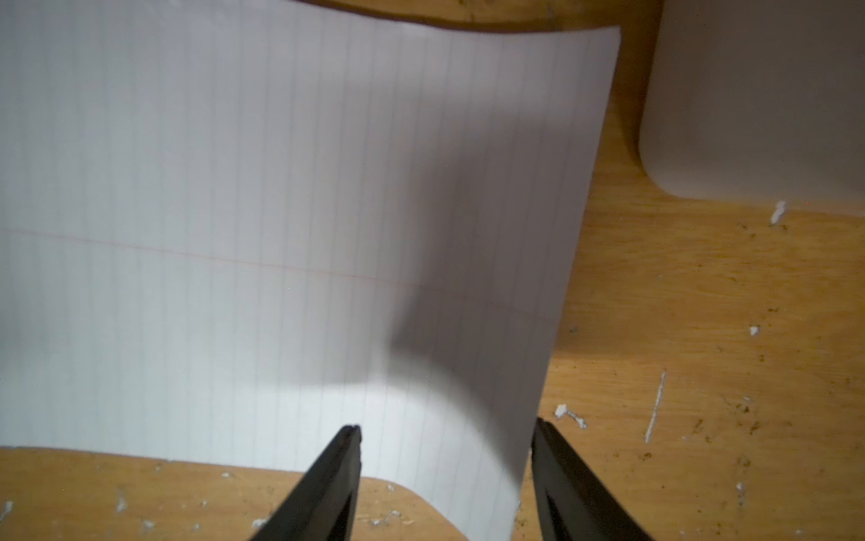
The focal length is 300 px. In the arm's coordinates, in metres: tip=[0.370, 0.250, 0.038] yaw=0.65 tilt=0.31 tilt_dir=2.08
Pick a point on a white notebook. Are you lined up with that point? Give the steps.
White notebook: at (295, 186)
Spot straight below the gripper: (435, 397)
Offset right in the image ≈ -0.047 m
Offset up in the image ≈ 0.074 m
Image right, in the arm's axes = (cos(yaw), sin(yaw)) = (cos(0.65), sin(0.65)) = (0.796, 0.605)
Image up, in the arm's axes = (-sin(yaw), cos(yaw)) = (-0.605, 0.796)
Move = offset right · image right + offset up · image up = -0.047 · (0.796, 0.605) + 0.074 · (-0.605, 0.796) = (-0.082, 0.030) m
New position = tip + move = (0.370, 0.250) + (-0.082, 0.030) = (0.288, 0.280) m
Length of the move = √((-0.082)² + 0.030²) = 0.087 m
Lined up (within 0.02 m)? 0.087 ≥ 0.02, so no
